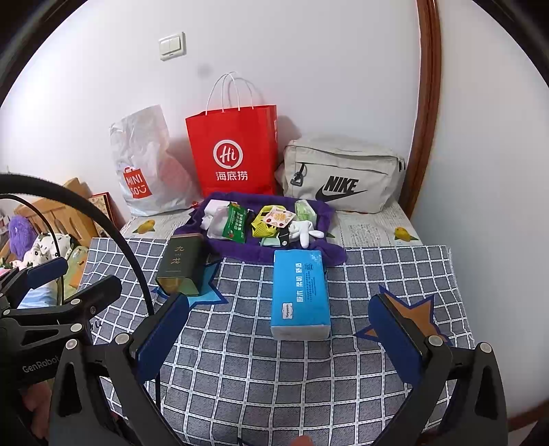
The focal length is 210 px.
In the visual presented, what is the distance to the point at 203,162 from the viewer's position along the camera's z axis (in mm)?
549

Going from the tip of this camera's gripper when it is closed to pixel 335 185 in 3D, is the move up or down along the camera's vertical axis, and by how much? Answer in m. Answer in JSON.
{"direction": "up", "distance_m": 0.160}

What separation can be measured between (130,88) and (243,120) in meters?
0.48

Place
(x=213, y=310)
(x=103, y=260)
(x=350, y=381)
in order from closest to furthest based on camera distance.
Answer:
(x=350, y=381)
(x=213, y=310)
(x=103, y=260)

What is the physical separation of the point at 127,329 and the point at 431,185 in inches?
35.76

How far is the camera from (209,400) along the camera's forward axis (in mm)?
218

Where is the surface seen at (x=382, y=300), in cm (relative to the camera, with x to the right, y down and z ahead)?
(4.9, 3.2, 8.8)

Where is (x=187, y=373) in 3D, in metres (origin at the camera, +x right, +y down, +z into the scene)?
(-0.140, 0.215, 0.247)

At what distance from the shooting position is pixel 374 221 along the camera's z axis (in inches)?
21.12

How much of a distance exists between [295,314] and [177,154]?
0.65 m

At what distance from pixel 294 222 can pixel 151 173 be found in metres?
0.40

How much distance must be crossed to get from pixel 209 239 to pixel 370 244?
1.196 feet

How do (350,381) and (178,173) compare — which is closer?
(350,381)

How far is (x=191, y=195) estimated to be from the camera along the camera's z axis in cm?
60.4

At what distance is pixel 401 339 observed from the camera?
0.07 metres

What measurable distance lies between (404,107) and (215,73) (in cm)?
60.4

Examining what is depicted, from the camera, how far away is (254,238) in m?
0.48

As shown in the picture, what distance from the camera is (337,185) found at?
0.53m

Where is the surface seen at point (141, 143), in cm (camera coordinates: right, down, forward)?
(-35.7, -23.4, 43.0)

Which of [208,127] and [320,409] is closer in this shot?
[320,409]

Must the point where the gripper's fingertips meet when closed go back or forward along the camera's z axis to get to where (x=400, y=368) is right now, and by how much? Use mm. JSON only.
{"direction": "back", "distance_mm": 66}

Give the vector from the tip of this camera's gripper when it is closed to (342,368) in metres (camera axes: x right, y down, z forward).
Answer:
(0.086, 0.151, 0.109)

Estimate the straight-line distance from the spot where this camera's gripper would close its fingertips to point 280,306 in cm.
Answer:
17.2

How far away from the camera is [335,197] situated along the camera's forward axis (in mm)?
543

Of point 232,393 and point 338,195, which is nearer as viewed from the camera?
point 232,393

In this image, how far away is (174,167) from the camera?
0.53m

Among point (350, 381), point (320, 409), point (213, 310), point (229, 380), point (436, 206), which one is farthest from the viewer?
point (436, 206)
